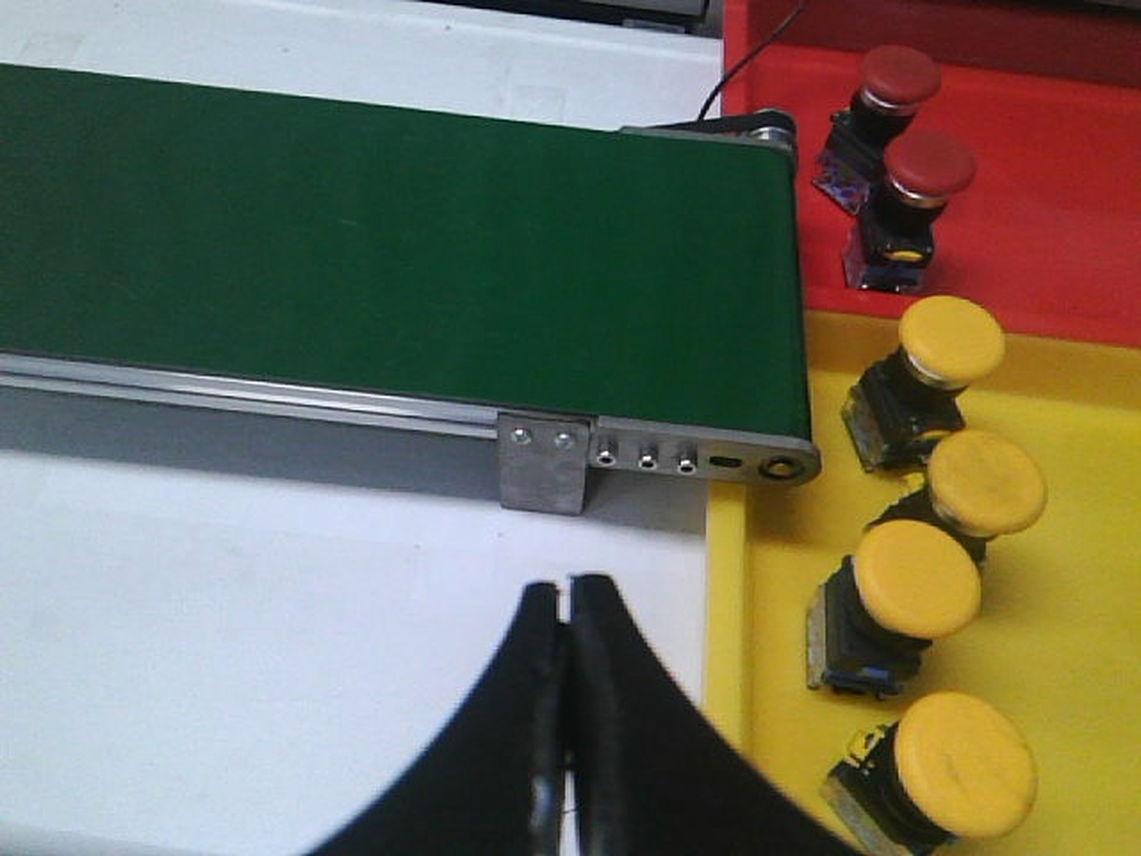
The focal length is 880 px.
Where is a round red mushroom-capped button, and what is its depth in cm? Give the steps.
Position in the image: (901, 75)
Endpoints: (863, 75), (940, 75)
Apparent size = 940 - 863 = 77 px
Actual size: about 3.5 cm
Distance from the camera = focal length * actual size / apparent size = 880 * 3.5 / 77 = 40.0 cm
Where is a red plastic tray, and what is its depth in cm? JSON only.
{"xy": [1040, 241], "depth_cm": 46.1}
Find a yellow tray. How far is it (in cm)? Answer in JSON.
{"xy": [1052, 646], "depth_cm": 34.0}
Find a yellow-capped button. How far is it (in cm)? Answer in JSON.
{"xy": [965, 762], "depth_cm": 24.0}
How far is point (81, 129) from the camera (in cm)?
36.5
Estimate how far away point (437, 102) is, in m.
0.50
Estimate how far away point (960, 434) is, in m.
0.30
